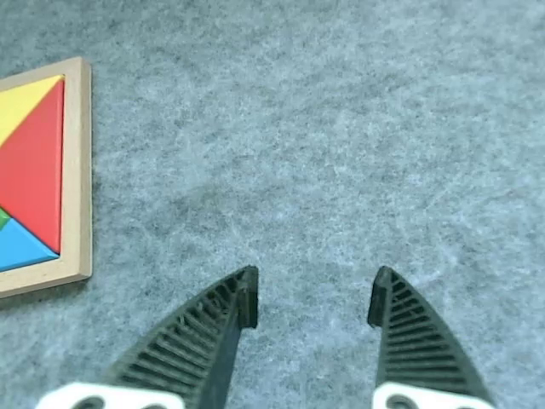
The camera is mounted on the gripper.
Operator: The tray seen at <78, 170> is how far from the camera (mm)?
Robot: 180mm
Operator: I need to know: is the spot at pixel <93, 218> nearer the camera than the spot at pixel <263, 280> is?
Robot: No
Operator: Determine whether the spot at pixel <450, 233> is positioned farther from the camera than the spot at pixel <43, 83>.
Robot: No
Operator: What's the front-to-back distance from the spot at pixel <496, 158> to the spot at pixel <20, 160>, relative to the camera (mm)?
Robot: 32mm
